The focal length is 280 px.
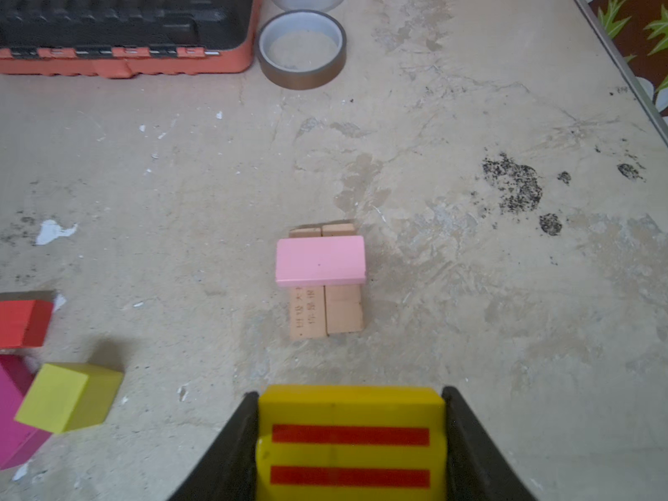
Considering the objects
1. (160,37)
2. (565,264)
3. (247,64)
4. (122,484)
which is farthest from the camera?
(247,64)

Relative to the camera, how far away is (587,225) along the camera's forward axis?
0.224 meters

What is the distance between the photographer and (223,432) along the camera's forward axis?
3.03 inches

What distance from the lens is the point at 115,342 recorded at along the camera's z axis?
0.675ft

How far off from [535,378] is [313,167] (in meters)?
0.225

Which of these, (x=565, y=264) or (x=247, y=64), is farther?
(x=247, y=64)

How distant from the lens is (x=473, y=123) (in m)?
0.262

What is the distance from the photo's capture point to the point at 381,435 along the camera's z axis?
0.077 meters

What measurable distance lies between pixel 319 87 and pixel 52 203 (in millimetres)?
253

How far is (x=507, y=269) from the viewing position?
0.213 metres

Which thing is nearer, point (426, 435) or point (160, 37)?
point (426, 435)

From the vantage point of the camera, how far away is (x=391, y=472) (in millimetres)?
76

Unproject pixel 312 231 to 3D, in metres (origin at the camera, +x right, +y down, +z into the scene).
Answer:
(-0.016, -0.013, 0.213)

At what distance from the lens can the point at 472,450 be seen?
0.210ft

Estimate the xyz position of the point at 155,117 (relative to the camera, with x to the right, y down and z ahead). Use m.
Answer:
(-0.169, -0.119, 0.275)

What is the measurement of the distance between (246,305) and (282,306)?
1.03 inches

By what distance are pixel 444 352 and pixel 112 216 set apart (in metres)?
0.280

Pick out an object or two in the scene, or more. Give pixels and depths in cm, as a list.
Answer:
- yellow brick [351, 451]: 7.7 cm
- pink brick [320, 261]: 18.9 cm
